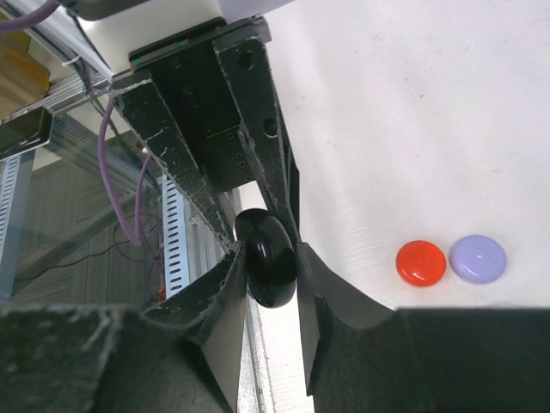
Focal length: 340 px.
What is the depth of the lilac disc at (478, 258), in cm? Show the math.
True span ≈ 4.8 cm
Endpoints: (478, 235), (478, 283)
Apparent span = 283 − 235 = 48 px
Depth = focal length × true span / apparent span = 340 × 4.8 / 48 = 34.0 cm
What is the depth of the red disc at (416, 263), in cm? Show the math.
True span ≈ 4.8 cm
Endpoints: (396, 263), (445, 263)
Apparent span = 445 − 396 = 49 px
Depth = focal length × true span / apparent span = 340 × 4.8 / 49 = 33.3 cm
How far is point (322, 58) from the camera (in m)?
0.516
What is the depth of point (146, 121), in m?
0.152
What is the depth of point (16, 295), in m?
0.587
